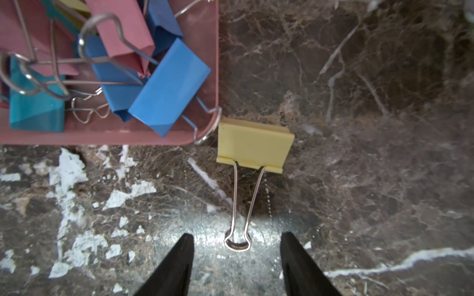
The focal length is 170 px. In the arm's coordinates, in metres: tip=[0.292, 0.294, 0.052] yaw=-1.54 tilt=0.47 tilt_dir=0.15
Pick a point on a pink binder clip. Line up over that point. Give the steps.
Pink binder clip: pixel (45, 69)
Where the gripper would land: (238, 214)
Error right in the image: about -0.137 m
Error up in the image: about 0.100 m
Image right, in the arm's axes = (cos(yaw), sin(yaw)) = (cos(-1.54), sin(-1.54)) = (0.031, -1.000)
Image up, in the arm's axes = (-sin(yaw), cos(yaw)) = (1.000, 0.031)
Move = error right * image right + error up * image up = -0.137 * (0.031, -1.000) + 0.100 * (1.000, 0.031) = (0.096, 0.140) m
New position = tip + move = (0.292, 0.294) + (0.096, 0.140) = (0.388, 0.434) m
Length of the move = sqrt(0.096^2 + 0.140^2) = 0.170 m
Lined up already (within 0.02 m)? 0.170 >= 0.02, so no
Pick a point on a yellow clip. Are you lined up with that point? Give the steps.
Yellow clip: pixel (254, 144)
Where the gripper would land: (238, 214)
Error right in the image: about 0.011 m
Error up in the image: about 0.053 m
Image right, in the arm's axes = (cos(yaw), sin(yaw)) = (cos(-1.54), sin(-1.54)) = (0.031, -1.000)
Image up, in the arm's axes = (-sin(yaw), cos(yaw)) = (1.000, 0.031)
Move = error right * image right + error up * image up = 0.011 * (0.031, -1.000) + 0.053 * (1.000, 0.031) = (0.053, -0.009) m
New position = tip + move = (0.292, 0.294) + (0.053, -0.009) = (0.345, 0.285) m
Length of the move = sqrt(0.053^2 + (-0.009)^2) = 0.054 m
Lined up (within 0.02 m)? 0.054 >= 0.02, so no
